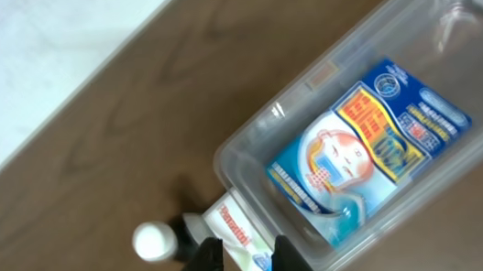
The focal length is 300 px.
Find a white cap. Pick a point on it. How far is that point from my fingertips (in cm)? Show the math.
Where the fingertips would meet: at (236, 251), depth ≈ 9.5 cm
White cap: at (155, 242), depth ≈ 24.7 cm
Ahead = object depth − fingertip depth = 24.7 − 9.5 = 15.2 cm
Right of the fingertips ≈ -6.9 cm
Down from the fingertips ≈ 4.6 cm
Distance = √(ahead² + right² + down²) = √(15.2² + (-6.9)² + 4.6²) = 17.3 cm
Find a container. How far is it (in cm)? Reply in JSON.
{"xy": [444, 31], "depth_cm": 31.4}
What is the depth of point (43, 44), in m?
0.384
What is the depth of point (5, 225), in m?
0.457
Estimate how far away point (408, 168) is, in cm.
26.6
